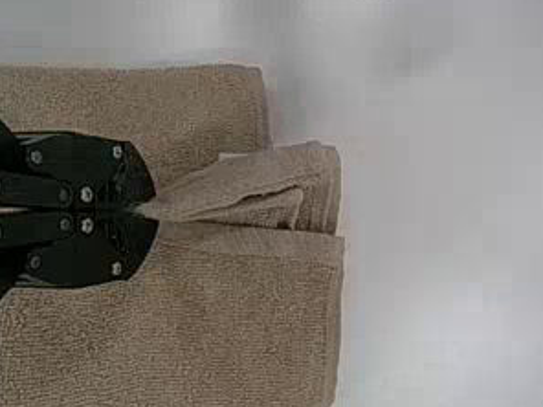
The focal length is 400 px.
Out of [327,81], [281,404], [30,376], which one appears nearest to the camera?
[30,376]

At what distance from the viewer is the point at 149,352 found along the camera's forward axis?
0.232 m

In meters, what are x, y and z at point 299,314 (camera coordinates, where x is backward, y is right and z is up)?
(-0.264, 0.019, -0.074)

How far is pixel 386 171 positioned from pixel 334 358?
147 millimetres

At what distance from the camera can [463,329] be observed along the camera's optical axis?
322 millimetres

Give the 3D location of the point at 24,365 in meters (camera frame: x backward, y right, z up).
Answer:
(-0.211, -0.128, -0.085)

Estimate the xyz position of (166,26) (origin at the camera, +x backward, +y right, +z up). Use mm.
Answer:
(-270, -70, 118)

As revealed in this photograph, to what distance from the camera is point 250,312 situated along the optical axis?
254 mm

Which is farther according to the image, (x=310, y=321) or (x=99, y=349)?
(x=310, y=321)

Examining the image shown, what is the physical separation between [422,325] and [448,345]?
0.101 feet

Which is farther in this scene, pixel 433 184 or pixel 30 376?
pixel 433 184

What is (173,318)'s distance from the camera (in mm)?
239

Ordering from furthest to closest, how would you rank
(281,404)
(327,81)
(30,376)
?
(327,81), (281,404), (30,376)

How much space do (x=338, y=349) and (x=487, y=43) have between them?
0.311 metres

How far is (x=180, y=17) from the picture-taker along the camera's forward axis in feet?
0.898

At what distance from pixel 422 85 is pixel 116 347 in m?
0.303

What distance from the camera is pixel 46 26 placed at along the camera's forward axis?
0.809 ft

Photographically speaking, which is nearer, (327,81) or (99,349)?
(99,349)

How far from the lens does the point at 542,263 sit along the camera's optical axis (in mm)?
358

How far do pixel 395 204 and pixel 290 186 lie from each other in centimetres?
10.4

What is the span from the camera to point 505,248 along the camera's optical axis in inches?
13.59

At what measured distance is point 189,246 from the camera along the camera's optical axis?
24.6 cm

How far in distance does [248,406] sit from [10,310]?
0.145 m
